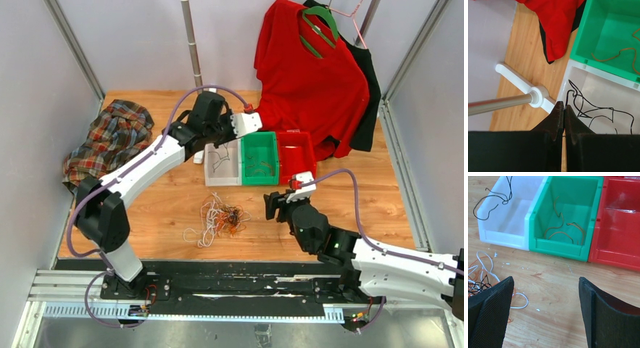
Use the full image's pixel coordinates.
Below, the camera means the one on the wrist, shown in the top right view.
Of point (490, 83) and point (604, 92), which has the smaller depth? point (604, 92)
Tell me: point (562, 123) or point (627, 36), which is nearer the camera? point (562, 123)
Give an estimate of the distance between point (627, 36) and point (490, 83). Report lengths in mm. 426 millimetres
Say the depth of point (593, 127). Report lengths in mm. 331 millimetres
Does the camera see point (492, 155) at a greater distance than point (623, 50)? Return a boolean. false
